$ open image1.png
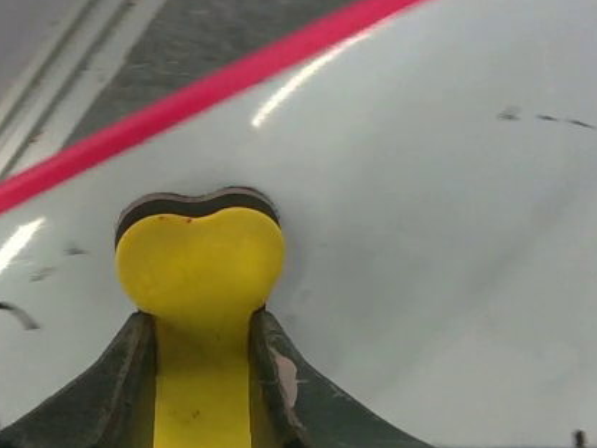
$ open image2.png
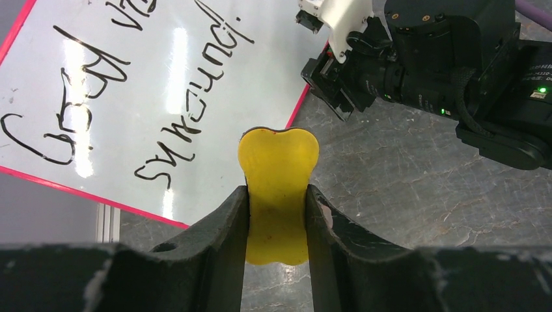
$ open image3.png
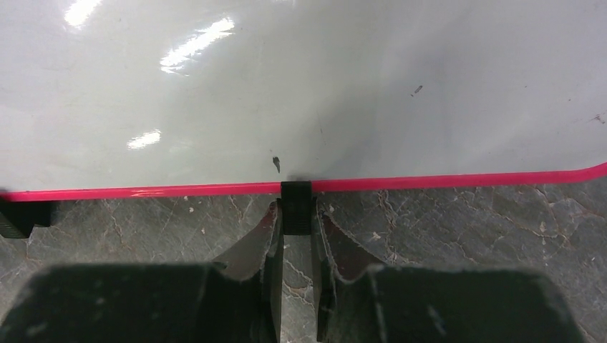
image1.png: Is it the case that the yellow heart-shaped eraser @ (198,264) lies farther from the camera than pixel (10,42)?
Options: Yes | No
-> No
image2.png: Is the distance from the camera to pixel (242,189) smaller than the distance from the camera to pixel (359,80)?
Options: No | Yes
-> Yes
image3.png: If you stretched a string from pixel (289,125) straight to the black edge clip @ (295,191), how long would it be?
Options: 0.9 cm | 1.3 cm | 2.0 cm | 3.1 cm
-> 3.1 cm
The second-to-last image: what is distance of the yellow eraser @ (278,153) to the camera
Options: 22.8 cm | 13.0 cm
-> 13.0 cm
